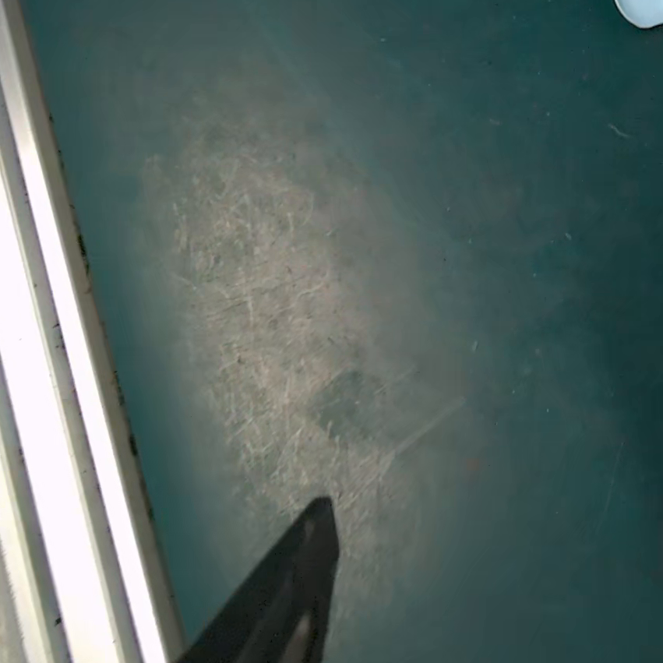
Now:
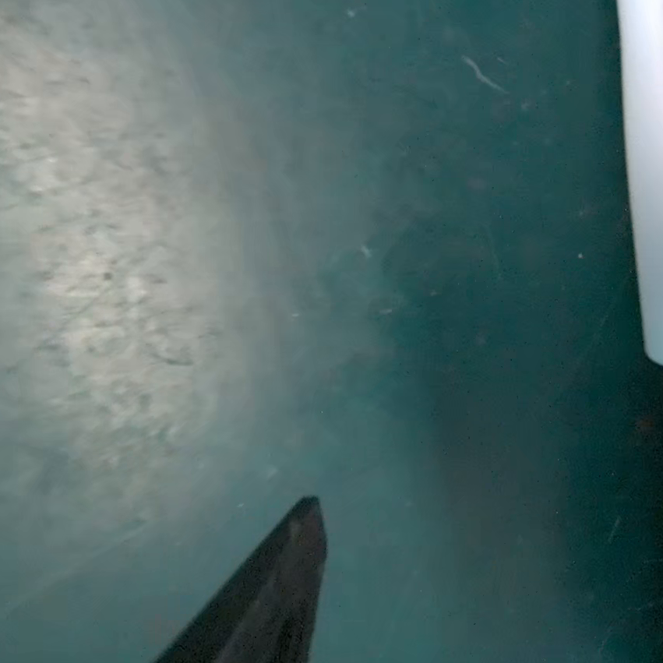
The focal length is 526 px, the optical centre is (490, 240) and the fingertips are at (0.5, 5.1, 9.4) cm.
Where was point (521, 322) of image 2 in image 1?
out of view
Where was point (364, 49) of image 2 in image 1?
[556, 130]
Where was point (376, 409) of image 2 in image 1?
[585, 330]
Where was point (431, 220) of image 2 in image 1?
[602, 215]
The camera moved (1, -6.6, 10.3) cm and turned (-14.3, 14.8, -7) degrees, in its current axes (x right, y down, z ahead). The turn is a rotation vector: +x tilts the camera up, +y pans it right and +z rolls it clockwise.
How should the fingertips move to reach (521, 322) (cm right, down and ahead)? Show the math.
In image 1: out of view, so can't triangulate
Depth by eye ~ 15.4 cm
Right of the camera = (x - centre x) * depth / focal length = (521 - 490) * 15.4 / 526 = 0.9 cm
Down from the camera = (y - centre y) * depth / focal length = (322 - 240) * 15.4 / 526 = 2.4 cm
Offset = (right, down, depth) - fingertips = (0.9, 2.4, 15.4) - (0.5, 5.1, 9.4) = (0.4, -2.7, 6.0) cm
Between the fingers? no
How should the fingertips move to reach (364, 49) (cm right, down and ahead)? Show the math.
In image 1: (556, 130)
Lens distortion: small
Corrected for the turn = (556, 130) rotated by (14.3, -14.8, 7) degrees = (441, -16)
Shift in x = 441 - 364 = 77 px
Pixels from centre = 441 - 490 = -49 px
Depth = (focal length * move right - pixels from centre * move ahead) / shift = (526 * 1 - (-49) * 10.3) / 77 = (526 - (-504.7)) / 77 = 1030.7 / 77 = 13.4 cm
Right of the camera ~ -3.2 cm
Down from the camera ~ -4.5 cm
Offset = (right, down, depth) - fingertips = (-3.2, -4.5, 13.4) - (0.5, 5.1, 9.4) = (-3.7, -9.6, 4.0) cm
Between the fingers? no
